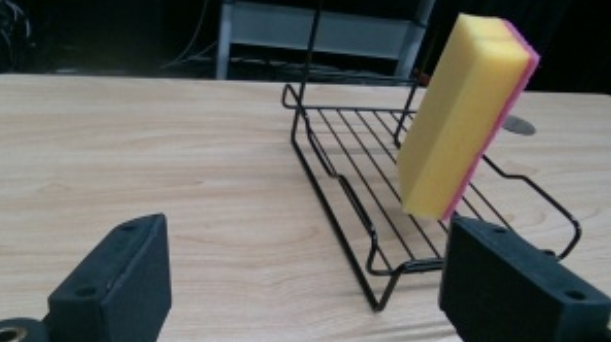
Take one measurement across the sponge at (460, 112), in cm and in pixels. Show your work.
Physical size ≈ 12.3 cm
Edges: (411, 212), (507, 21)
Apparent size = √((507 - 411)² + (212 - 21)²) = 214 px
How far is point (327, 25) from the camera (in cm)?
156.4
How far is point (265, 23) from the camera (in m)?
1.538
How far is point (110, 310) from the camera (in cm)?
6.8
